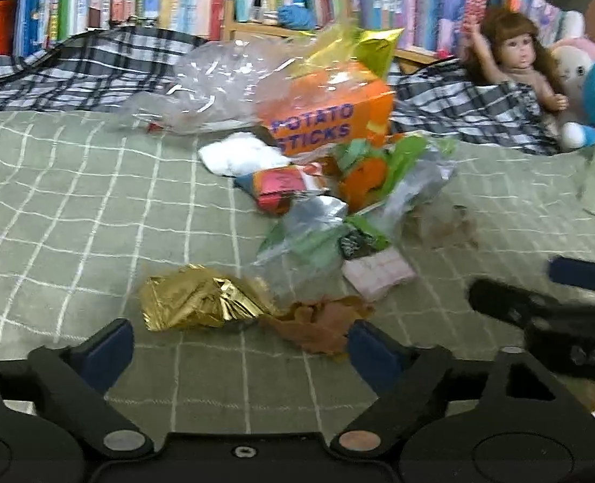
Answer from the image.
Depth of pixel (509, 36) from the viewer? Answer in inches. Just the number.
21.3

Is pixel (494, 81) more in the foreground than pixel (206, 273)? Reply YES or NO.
NO

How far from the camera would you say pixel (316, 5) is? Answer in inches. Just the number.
24.9

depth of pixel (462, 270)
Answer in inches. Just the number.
10.4

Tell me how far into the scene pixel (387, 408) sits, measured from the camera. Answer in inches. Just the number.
2.9

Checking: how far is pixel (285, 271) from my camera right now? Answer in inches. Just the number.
9.1

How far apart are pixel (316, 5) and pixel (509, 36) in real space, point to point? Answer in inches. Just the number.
13.7

